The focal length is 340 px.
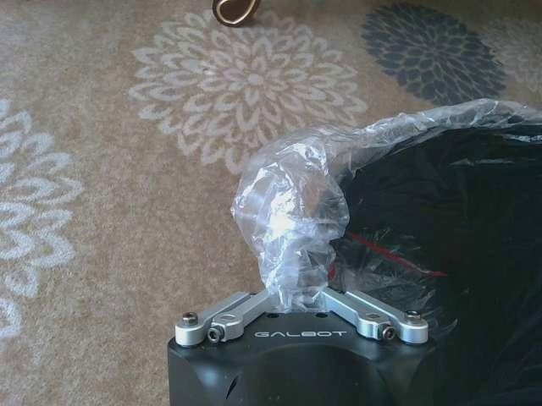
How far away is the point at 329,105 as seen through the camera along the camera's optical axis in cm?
65.4

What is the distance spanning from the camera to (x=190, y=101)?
589 mm

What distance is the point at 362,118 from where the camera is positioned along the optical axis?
0.656 metres

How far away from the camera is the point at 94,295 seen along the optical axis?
0.419m

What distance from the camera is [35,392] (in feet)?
1.190

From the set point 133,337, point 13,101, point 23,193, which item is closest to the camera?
point 133,337

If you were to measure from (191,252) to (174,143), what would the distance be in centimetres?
19.0

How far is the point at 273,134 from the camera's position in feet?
1.943

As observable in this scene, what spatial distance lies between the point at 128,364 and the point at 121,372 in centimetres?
1.1

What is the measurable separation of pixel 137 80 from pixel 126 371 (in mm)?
466

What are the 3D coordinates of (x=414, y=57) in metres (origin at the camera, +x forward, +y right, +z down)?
(0.780, 0.333, -0.352)

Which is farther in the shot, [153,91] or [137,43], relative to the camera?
[137,43]

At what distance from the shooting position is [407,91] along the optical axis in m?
0.721

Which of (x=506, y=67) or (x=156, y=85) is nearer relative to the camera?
(x=156, y=85)

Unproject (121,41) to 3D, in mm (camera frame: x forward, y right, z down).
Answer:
(621, -283, -312)

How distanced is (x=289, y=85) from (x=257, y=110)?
9.7cm

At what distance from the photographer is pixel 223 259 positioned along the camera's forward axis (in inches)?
18.64

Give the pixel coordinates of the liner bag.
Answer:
[292,220]
